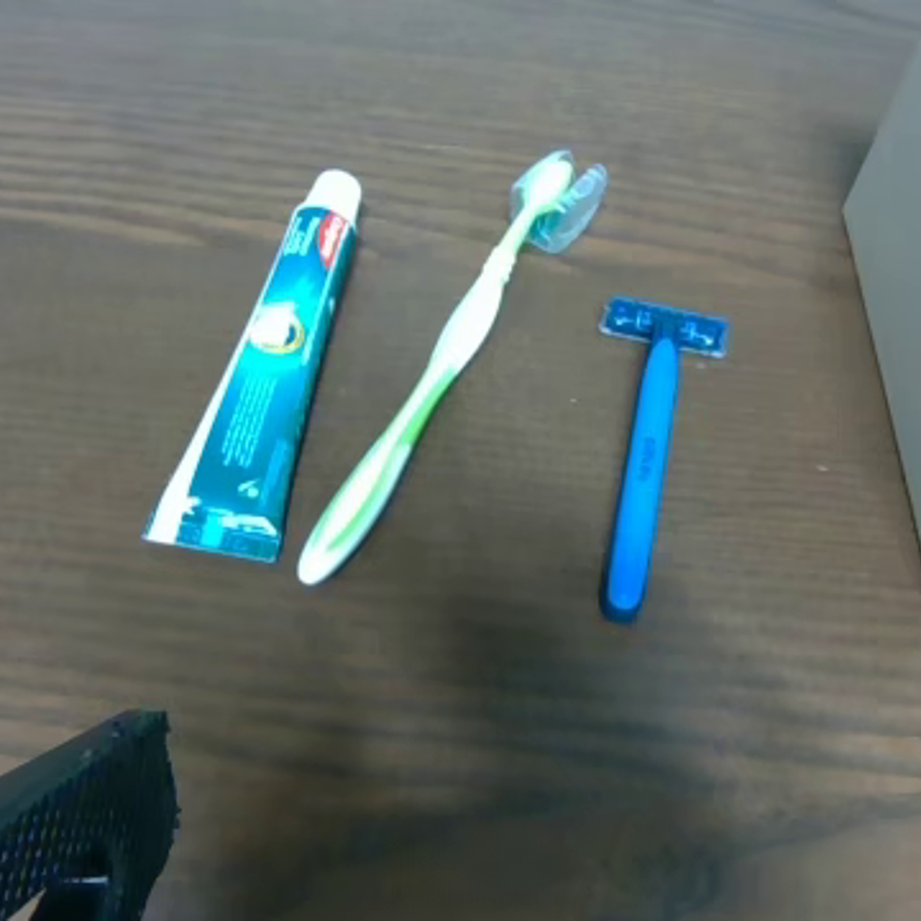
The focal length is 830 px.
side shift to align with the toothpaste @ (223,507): 87 mm to the left
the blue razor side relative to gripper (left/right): right
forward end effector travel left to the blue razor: 200 mm
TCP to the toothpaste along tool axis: 120 mm
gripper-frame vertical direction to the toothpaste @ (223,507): down
